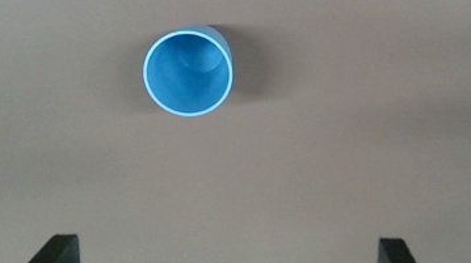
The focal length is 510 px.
The side of the gripper that the cup at pixel <189, 73> is on is the left.
For the fingertips to be even with the cup at pixel <189, 73>, the arm must advance 0.373 m.
The up/down move of the end effector in its own frame that lines it up with the cup at pixel <189, 73> is 0.009 m up.
